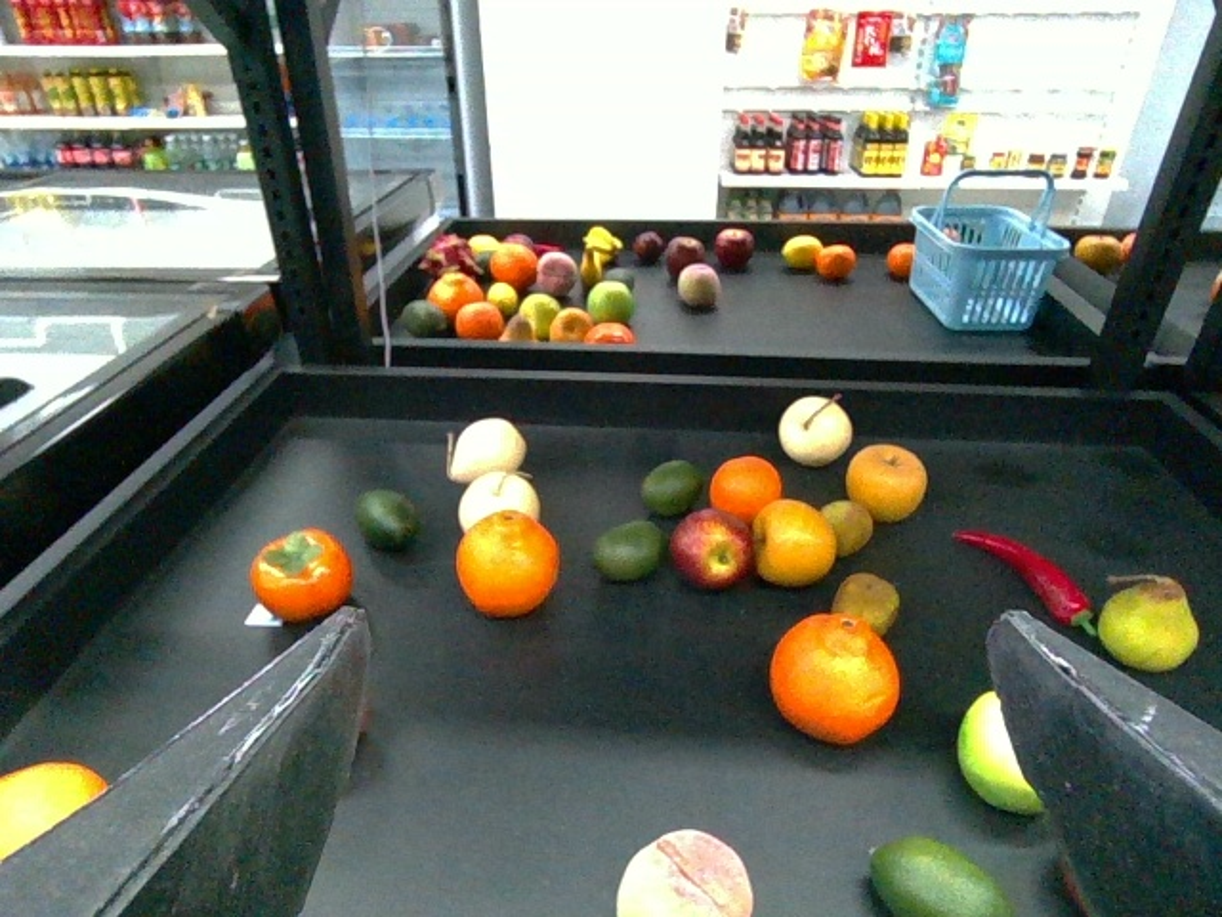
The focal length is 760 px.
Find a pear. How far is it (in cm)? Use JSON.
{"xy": [1148, 623], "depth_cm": 65.9}
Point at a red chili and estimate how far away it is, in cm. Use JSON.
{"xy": [1028, 568], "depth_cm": 77.4}
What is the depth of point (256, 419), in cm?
100.4
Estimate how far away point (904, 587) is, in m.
0.77
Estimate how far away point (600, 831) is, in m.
0.55
